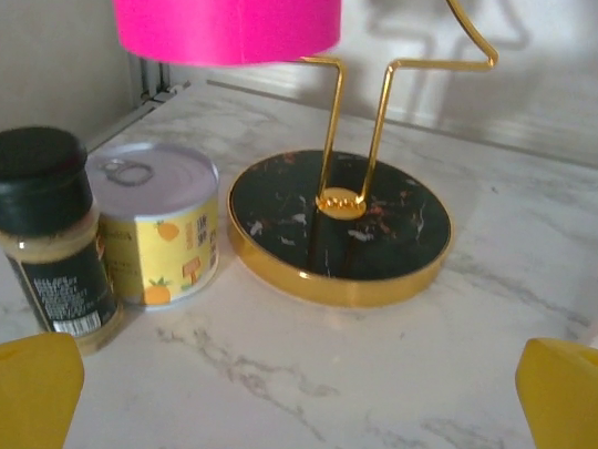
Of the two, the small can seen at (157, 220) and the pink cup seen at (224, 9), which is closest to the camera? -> the pink cup
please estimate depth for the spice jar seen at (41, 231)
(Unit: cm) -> 16.0 cm
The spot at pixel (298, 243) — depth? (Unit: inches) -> 10.4 in
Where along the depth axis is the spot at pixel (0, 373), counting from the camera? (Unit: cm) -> 7.3 cm
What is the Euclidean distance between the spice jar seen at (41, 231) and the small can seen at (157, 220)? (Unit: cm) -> 5.4 cm
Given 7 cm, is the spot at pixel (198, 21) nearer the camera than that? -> no
